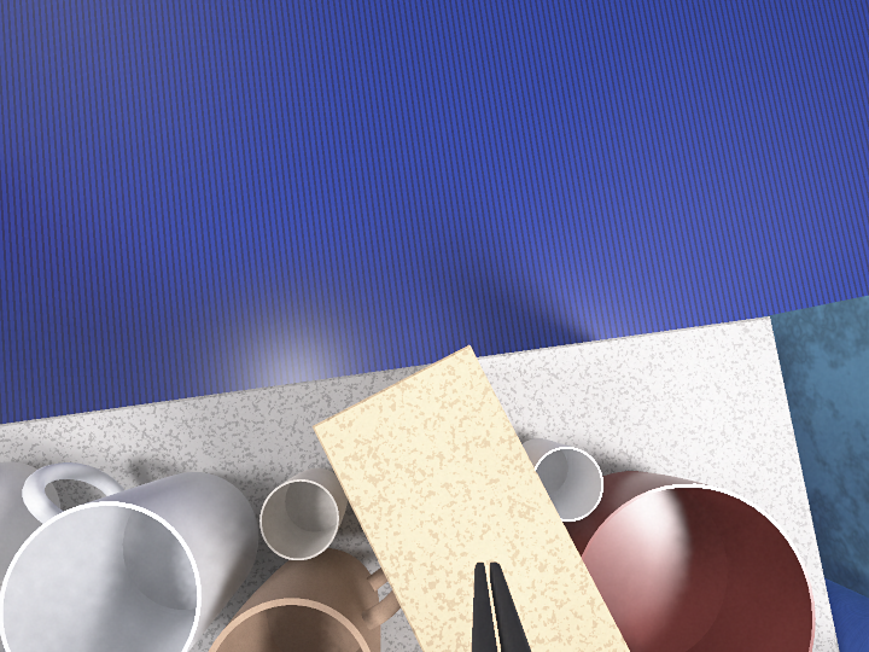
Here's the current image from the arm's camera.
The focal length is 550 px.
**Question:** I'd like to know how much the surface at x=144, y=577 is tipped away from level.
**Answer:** approximately 0°

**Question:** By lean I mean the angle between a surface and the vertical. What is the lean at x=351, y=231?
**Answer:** approximately 90°

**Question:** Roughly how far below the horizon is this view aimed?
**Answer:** approximately 83°

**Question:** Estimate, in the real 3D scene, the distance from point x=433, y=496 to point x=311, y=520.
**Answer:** approximately 23.1 cm

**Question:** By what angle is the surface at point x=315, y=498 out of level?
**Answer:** approximately 0°

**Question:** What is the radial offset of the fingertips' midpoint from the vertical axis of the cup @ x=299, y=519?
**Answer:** approximately 9.3 cm

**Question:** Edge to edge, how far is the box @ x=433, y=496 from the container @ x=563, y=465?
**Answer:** approximately 1.0 cm

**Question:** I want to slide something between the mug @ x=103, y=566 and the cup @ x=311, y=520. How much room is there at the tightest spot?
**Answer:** approximately 1.9 cm

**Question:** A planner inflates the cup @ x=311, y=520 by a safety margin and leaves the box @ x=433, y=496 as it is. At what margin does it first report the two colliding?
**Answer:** approximately 3.6 cm

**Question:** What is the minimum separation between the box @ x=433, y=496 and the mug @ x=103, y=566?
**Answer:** approximately 10.0 cm

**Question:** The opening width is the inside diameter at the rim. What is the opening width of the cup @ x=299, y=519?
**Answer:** approximately 4.5 cm

